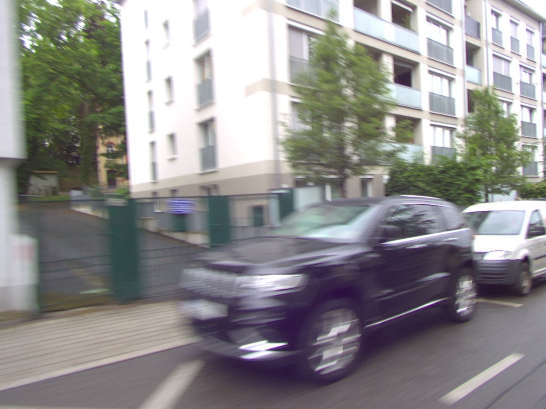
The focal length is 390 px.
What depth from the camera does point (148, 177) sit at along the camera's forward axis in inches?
906

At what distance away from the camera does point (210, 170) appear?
17.0 metres

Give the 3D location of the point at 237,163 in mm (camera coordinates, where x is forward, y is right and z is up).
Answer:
(15232, -1406, 1549)

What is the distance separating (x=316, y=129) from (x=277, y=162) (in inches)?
107

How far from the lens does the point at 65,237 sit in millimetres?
5856

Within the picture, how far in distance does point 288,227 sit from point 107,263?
10.1 feet

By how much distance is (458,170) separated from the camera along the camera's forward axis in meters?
14.4

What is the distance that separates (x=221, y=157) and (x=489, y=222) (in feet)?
34.2

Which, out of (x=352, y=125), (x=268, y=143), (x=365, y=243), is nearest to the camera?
(x=365, y=243)

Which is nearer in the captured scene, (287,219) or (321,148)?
(287,219)

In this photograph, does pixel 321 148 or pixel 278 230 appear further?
pixel 321 148

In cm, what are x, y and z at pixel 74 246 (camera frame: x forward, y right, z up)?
(590, -297, -61)

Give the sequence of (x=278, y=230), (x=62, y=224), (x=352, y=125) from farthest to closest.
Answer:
(x=352, y=125), (x=62, y=224), (x=278, y=230)

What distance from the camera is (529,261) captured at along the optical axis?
23.7 ft

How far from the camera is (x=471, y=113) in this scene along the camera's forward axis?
17392 millimetres

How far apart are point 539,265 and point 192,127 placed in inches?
577

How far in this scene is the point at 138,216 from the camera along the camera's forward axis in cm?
658

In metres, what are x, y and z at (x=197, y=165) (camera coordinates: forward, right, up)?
(17.97, -3.49, 1.73)

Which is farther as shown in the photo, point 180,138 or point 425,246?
point 180,138

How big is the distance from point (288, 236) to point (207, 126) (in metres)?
14.3

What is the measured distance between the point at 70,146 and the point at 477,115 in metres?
78.2

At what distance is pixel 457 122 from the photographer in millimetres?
22039

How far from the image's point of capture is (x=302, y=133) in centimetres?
1072
